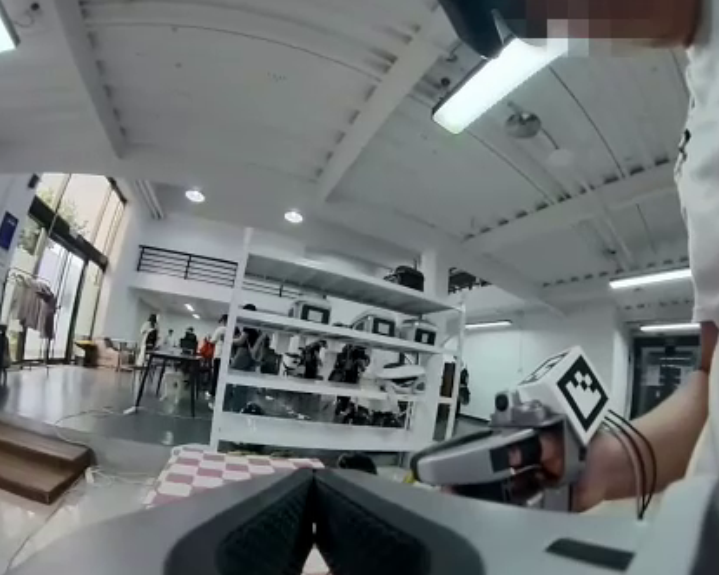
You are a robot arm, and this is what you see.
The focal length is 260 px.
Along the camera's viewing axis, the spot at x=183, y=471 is 0.6 metres out.
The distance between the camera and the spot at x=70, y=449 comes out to 1.0 metres.
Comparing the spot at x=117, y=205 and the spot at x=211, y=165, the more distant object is the spot at x=117, y=205.
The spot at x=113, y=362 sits 4.0 metres from the camera.
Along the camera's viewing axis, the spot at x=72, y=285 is 3.4 metres out.
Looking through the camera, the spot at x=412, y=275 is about 2.4 metres away.
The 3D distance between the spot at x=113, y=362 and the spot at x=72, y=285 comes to 1.9 metres.
